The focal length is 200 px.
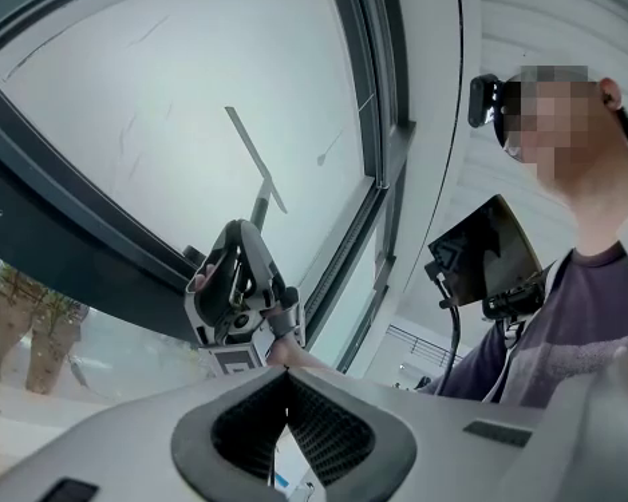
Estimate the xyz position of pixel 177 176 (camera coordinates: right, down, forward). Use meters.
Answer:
(-0.186, -0.109, 0.237)

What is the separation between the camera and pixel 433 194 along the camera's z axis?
5.398 ft

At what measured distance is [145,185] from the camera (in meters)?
0.201

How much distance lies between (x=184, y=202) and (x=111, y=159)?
11.5 cm

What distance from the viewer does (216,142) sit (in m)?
0.276

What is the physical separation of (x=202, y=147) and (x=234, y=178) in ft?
0.263

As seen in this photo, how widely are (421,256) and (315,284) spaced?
85.46 inches

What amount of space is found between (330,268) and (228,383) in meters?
0.632

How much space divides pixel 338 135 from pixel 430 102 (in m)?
0.995

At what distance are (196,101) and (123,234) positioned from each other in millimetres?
211

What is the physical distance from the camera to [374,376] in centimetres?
281.3

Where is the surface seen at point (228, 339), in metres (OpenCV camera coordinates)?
(-0.084, 0.088, 0.178)

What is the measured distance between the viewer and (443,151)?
130.8 cm

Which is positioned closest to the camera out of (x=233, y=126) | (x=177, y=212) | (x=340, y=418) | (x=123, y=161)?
(x=340, y=418)

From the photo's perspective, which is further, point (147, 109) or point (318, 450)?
point (147, 109)

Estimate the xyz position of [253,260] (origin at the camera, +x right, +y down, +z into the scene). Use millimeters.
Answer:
(-68, 10, 220)

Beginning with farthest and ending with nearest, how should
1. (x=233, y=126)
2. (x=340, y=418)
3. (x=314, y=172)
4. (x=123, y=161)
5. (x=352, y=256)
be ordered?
(x=352, y=256) → (x=314, y=172) → (x=233, y=126) → (x=123, y=161) → (x=340, y=418)

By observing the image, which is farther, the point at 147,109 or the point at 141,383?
the point at 141,383

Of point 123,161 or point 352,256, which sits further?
point 352,256

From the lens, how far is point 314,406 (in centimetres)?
7.6

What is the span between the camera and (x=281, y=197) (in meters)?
0.465

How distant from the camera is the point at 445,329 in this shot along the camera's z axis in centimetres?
367.7

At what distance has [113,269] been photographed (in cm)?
14.7
